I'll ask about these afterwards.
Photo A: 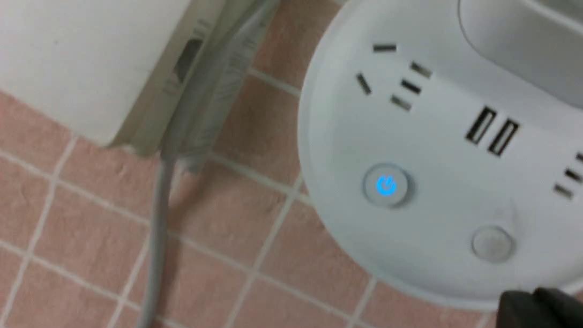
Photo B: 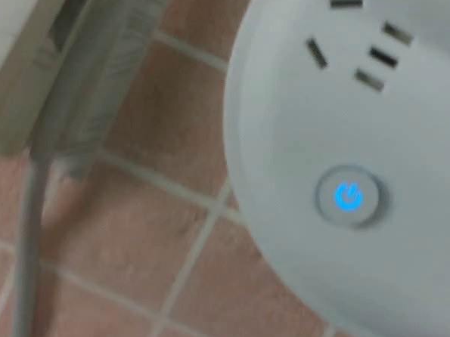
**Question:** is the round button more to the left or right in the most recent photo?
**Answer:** Right.

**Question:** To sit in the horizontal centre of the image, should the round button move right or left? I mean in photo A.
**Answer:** Left.

